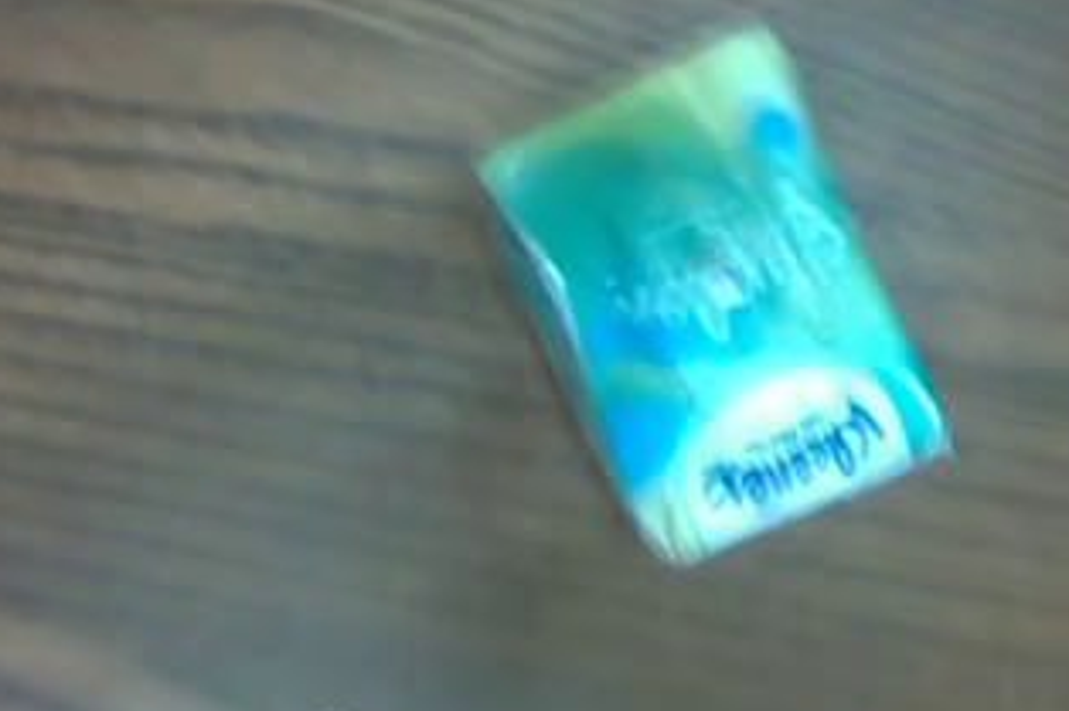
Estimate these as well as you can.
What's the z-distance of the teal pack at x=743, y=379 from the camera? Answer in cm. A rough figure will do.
Roughly 17 centimeters from the viewpoint.
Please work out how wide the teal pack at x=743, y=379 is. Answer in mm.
That'd be about 50 millimeters.
